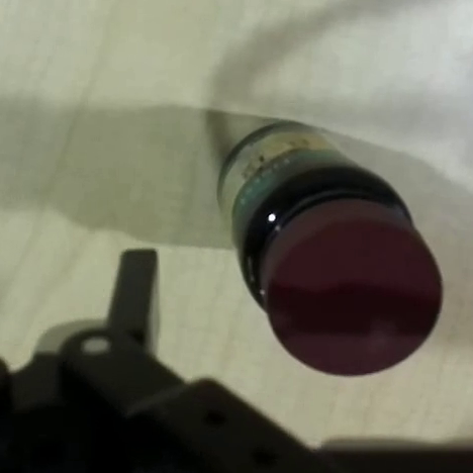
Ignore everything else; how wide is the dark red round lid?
4.0 cm
